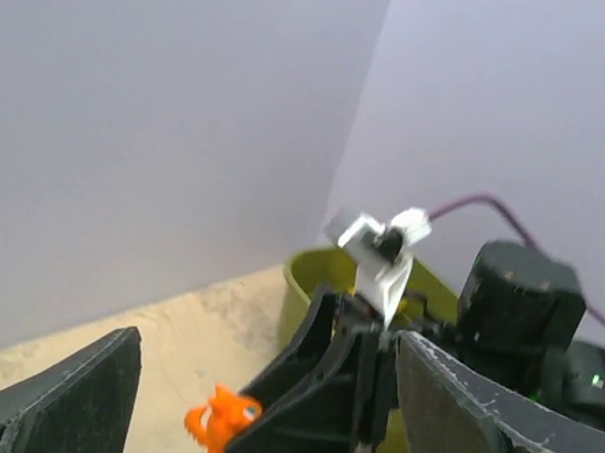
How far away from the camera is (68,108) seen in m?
0.659

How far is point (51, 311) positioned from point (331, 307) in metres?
0.605

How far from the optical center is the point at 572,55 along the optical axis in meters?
0.725

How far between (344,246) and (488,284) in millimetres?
93

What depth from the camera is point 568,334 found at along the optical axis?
0.338 m

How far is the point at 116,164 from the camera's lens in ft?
2.455

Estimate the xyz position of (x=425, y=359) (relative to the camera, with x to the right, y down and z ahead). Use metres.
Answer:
(0.027, 0.029, 0.116)

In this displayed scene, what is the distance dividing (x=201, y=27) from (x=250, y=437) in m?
0.566

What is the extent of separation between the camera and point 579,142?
2.417 ft

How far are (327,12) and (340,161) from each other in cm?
31.4

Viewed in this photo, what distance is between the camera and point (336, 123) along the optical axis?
3.305ft

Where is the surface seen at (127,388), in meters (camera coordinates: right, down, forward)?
(-0.045, 0.042, 0.134)

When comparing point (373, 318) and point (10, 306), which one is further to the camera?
point (10, 306)

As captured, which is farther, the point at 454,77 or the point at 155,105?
the point at 454,77

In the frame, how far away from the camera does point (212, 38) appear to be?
73.9cm

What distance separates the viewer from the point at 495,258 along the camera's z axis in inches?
13.38

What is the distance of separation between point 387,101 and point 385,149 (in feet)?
0.280

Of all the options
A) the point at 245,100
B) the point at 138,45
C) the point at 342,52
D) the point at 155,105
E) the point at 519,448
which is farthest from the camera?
the point at 342,52

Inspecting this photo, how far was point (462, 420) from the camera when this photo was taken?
90mm

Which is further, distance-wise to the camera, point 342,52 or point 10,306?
point 342,52

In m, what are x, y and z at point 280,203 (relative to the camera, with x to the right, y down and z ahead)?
(-0.042, -0.042, 1.030)

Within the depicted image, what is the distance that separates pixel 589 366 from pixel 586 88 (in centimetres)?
48.9

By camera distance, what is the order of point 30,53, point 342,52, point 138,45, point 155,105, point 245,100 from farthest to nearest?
point 342,52 > point 245,100 > point 155,105 > point 138,45 > point 30,53
